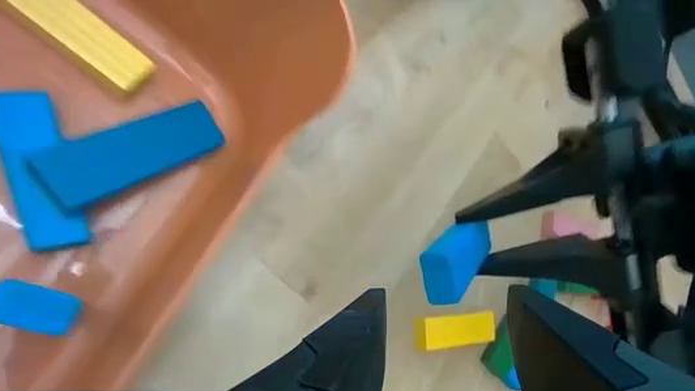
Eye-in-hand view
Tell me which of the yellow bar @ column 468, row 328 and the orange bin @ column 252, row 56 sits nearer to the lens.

The orange bin is closer.

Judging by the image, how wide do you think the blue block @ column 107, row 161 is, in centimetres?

About 3 centimetres, judging by the image.

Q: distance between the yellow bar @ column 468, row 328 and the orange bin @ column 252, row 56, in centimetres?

25 centimetres

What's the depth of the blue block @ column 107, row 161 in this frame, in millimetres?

Maybe 203 millimetres.

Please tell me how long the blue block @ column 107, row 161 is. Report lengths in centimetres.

It's 8 centimetres long.

